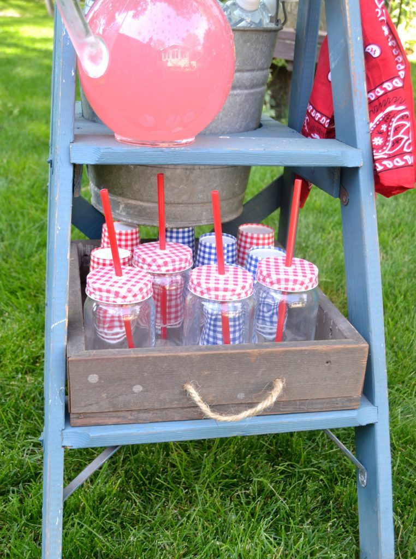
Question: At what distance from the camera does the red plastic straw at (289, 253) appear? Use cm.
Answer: 111.4

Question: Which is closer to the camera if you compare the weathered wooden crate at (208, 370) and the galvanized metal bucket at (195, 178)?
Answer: weathered wooden crate

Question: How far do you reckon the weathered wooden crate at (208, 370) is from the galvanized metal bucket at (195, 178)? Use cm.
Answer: 27.5

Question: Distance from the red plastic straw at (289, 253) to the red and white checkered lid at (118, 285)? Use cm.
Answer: 20.6

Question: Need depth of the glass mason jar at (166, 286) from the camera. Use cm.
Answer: 116.0

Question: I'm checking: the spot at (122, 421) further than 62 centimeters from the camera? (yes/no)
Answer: yes

